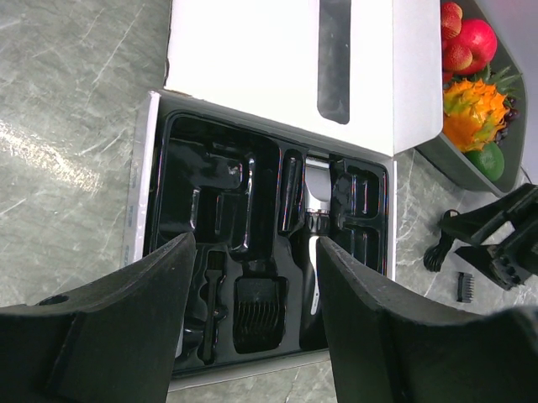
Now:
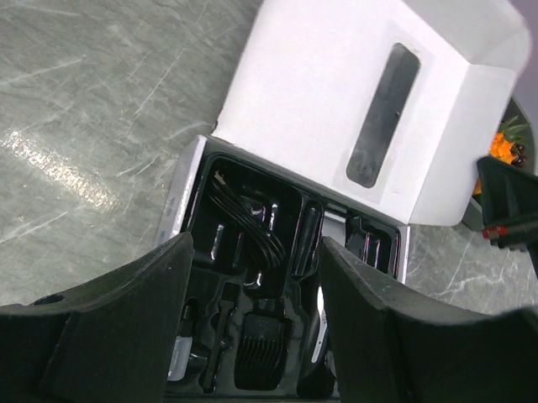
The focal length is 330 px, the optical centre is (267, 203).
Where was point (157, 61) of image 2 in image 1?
[113, 20]
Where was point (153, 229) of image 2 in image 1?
[126, 211]
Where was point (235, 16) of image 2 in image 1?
out of view
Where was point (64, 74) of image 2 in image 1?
[0, 38]
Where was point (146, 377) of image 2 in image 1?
on the gripper
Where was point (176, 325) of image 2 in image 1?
on the gripper
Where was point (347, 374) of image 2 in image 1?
on the gripper
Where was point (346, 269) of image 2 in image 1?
on the gripper
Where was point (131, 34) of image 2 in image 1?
out of view
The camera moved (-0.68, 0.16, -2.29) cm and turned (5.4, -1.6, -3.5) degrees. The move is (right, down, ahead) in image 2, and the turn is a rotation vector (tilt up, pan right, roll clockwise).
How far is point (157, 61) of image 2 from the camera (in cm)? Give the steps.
Same point in image 1: (113, 20)
Lens distortion: small
Without the rotation = (113, 20) rotated by (-5.4, 1.6, 3.5) degrees = (141, 52)
Disparity in x = 141 - 157 = -16 px
Pixels from centre = 141 - 267 = -126 px
Depth = (focal length × move right - pixels from centre × move ahead) / disparity = (330 × (-0.68) - (-126) × (-2.29)) / (-16) = (-224.4 - 288.54) / (-16) = -512.94 / (-16) = 32.1 cm
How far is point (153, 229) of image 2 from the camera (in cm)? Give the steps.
Same point in image 1: (126, 211)
Lens distortion: small
Without the rotation = (126, 211) rotated by (-5.4, 1.6, 3.5) degrees = (135, 234)
Disparity in x = 135 - 153 = -18 px
Pixels from centre = 135 - 267 = -132 px
Depth = (focal length × move right - pixels from centre × move ahead) / disparity = (330 × (-0.68) - (-132) × (-2.29)) / (-18) = (-224.4 - 302.28) / (-18) = -526.68 / (-18) = 29.3 cm
